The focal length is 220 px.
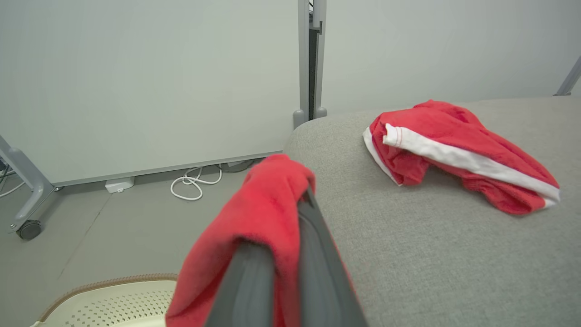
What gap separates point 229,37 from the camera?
0.595 metres

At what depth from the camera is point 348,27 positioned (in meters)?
0.623

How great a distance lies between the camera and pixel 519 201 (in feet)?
0.769

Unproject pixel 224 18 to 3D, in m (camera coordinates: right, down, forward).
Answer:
(-0.167, -0.369, 0.565)

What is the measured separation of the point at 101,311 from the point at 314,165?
20.99 inches

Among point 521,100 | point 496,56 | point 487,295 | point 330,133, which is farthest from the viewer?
point 496,56

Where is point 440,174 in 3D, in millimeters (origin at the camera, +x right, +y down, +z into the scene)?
(206, 18, 296)

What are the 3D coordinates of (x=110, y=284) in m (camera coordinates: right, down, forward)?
(-0.340, 0.236, 0.405)

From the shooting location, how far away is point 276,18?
0.586 metres

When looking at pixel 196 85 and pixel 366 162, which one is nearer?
pixel 366 162

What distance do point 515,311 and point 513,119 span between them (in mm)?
390

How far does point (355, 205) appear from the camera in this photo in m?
0.280

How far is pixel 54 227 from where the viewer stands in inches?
27.78

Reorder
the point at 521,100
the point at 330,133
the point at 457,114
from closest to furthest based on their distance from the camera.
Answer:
the point at 457,114, the point at 330,133, the point at 521,100

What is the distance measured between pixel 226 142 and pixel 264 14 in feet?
1.372

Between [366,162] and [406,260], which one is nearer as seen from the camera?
[406,260]

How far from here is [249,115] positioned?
74.4 centimetres

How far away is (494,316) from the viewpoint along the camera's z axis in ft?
0.570

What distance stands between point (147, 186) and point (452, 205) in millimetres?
948

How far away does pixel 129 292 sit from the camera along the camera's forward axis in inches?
16.79

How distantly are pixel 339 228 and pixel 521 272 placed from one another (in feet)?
0.581

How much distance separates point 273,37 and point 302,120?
10.89 inches

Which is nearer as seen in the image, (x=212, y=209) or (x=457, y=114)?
(x=457, y=114)
